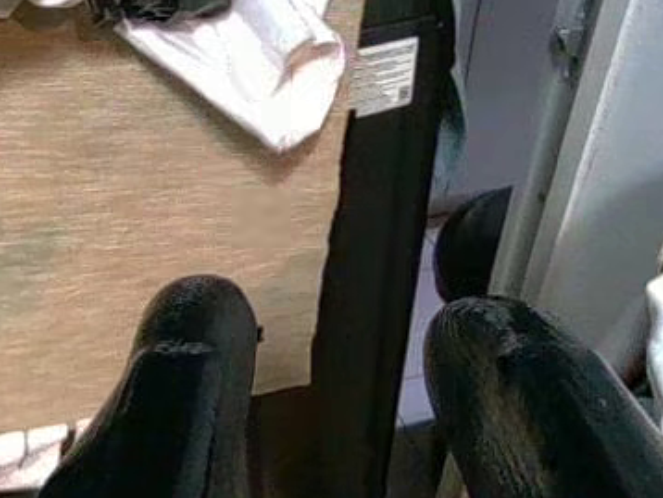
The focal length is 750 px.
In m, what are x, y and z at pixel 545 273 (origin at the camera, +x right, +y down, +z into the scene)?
(0.166, 0.018, 0.600)

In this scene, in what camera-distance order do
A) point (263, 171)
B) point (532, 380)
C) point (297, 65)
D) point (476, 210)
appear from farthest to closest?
1. point (476, 210)
2. point (263, 171)
3. point (297, 65)
4. point (532, 380)

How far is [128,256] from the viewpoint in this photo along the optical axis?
0.509 meters

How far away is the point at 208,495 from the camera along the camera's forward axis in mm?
63

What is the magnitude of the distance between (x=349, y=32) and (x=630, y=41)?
0.177 m

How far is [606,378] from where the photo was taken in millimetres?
77

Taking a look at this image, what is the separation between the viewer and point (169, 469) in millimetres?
62

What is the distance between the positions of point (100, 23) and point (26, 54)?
0.151 ft

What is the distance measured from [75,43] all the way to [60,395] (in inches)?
10.65

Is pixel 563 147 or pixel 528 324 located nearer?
pixel 528 324

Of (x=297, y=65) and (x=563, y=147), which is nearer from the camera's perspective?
(x=297, y=65)

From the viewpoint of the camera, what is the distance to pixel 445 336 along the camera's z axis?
99 millimetres

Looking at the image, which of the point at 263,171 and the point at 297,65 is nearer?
the point at 297,65

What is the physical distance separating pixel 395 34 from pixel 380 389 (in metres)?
0.348

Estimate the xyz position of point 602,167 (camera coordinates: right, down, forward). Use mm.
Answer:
(183, -56, 523)

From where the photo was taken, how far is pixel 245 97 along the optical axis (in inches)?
17.35

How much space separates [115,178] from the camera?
47.5cm

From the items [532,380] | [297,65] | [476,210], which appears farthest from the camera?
[476,210]

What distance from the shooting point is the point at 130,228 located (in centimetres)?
49.8

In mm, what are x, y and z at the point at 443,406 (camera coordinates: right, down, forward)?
(14, 21, 100)

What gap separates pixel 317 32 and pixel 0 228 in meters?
0.235

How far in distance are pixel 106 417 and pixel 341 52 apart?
0.419 metres

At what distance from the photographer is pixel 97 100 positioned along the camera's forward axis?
0.444 metres
